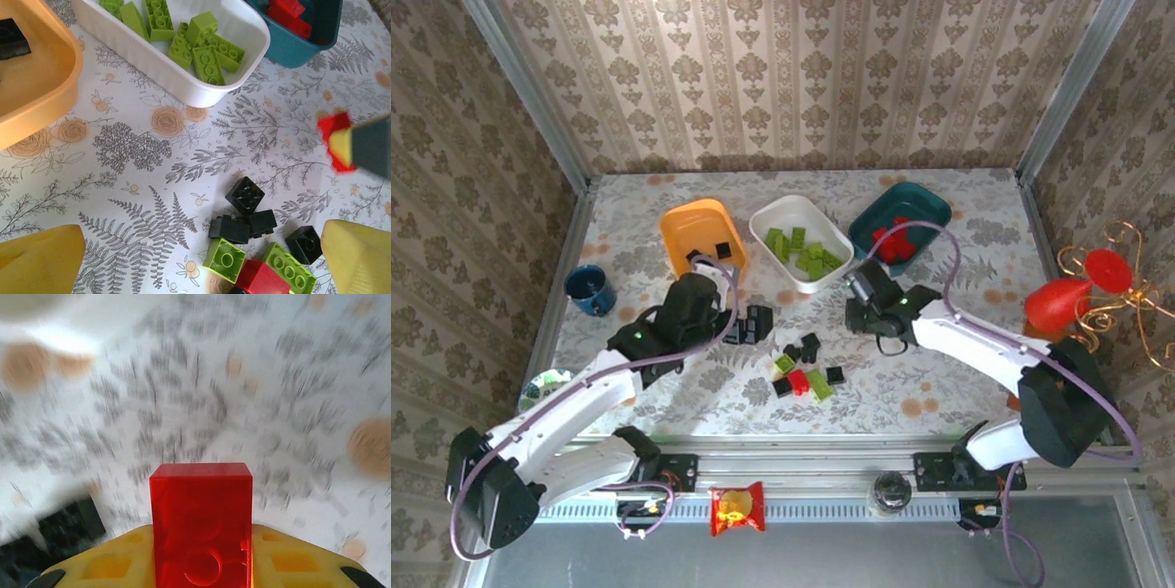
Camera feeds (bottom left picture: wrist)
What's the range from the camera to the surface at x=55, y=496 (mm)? 193
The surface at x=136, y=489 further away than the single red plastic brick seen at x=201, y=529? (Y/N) Y
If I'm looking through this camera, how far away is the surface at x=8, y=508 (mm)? 199
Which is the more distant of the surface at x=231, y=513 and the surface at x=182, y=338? surface at x=182, y=338
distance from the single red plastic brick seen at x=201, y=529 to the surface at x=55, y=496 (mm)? 156
